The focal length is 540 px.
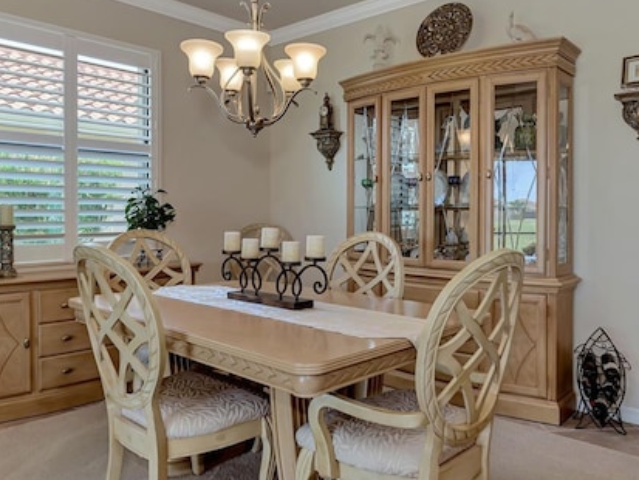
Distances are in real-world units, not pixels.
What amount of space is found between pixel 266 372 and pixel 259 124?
4.14 ft

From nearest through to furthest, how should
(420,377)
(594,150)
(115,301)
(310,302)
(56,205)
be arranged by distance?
(420,377) → (115,301) → (310,302) → (594,150) → (56,205)

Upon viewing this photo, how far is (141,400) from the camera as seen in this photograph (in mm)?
1816

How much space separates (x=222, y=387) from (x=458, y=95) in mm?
2211

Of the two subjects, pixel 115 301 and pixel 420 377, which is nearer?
pixel 420 377

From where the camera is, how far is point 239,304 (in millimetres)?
2349

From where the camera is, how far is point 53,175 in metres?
3.55

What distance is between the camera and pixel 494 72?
3.04 metres

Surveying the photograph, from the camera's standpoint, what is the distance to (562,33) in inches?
122

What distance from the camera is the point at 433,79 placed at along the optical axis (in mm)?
3291

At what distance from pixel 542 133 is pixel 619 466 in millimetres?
1703

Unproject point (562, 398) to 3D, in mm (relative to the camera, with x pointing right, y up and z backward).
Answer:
(1362, -883, -3017)

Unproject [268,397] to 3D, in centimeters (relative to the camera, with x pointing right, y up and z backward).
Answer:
(-19, -60, -213)

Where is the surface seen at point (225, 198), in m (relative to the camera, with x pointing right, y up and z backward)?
(-0.78, 0.35, -4.52)

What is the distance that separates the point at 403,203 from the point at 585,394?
1.55 meters

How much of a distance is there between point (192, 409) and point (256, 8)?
1643mm

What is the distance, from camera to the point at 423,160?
3411 millimetres

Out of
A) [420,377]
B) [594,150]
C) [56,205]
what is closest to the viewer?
[420,377]

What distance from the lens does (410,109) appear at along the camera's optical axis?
11.4 ft

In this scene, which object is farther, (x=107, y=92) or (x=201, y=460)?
(x=107, y=92)

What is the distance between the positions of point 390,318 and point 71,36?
2931mm

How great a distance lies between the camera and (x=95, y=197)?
376 cm
